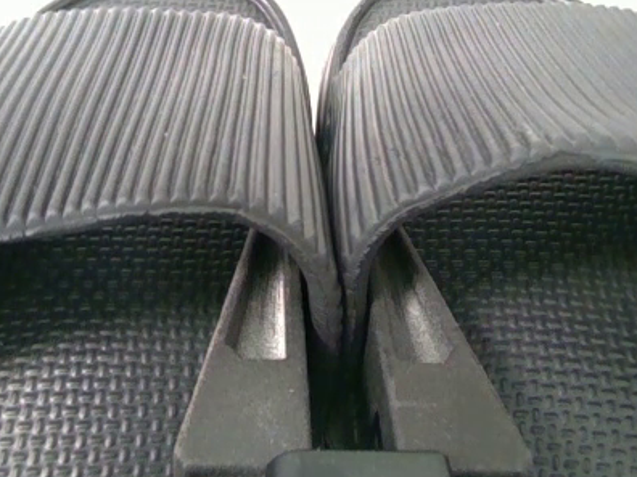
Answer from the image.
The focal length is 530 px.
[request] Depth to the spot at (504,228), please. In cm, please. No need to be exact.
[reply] 11cm
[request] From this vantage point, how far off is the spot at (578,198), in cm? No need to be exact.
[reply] 11cm
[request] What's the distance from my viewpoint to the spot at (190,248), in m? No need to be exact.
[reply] 0.10m
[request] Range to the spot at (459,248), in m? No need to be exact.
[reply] 0.11m
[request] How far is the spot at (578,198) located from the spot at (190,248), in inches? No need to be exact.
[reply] 3in
